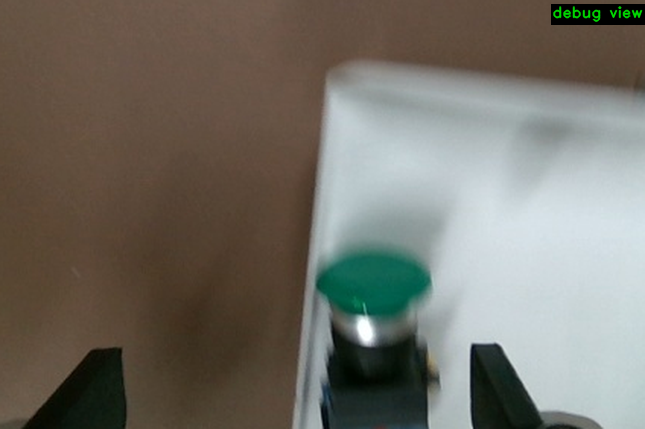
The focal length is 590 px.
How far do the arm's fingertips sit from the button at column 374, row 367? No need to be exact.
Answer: 10 cm
